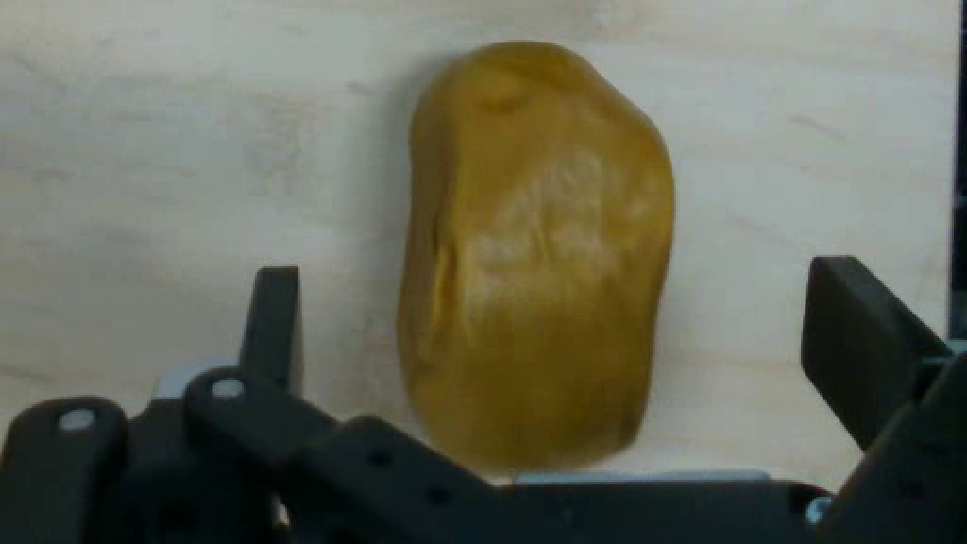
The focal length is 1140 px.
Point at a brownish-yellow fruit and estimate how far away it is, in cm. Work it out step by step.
Location: (541, 221)
Edges: (407, 250), (665, 267)
Apparent size = √((665 − 407)² + (267 − 250)²) = 259 px
Physical size ≈ 5.0 cm
Depth = focal length × physical size ÷ apparent size = 1140 × 5.0 ÷ 259 = 22.0 cm
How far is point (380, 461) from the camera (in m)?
0.115
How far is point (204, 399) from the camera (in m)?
0.134
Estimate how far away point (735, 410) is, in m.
0.248
